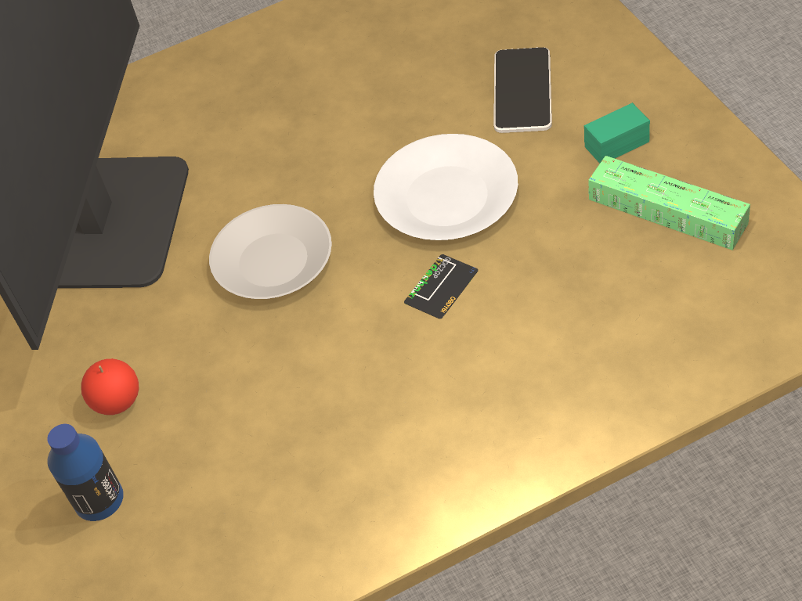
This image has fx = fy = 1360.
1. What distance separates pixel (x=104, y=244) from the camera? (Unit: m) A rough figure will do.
1.7
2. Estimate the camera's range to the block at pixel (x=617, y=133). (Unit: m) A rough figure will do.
1.7
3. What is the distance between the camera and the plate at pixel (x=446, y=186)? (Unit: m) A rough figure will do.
1.7
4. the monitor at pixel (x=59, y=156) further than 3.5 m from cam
Nope
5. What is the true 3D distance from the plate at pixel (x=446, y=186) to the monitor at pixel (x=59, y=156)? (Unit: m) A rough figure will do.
0.5
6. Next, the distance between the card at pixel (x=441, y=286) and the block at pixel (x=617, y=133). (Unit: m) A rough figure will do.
0.3
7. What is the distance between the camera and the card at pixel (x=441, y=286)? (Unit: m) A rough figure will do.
1.6
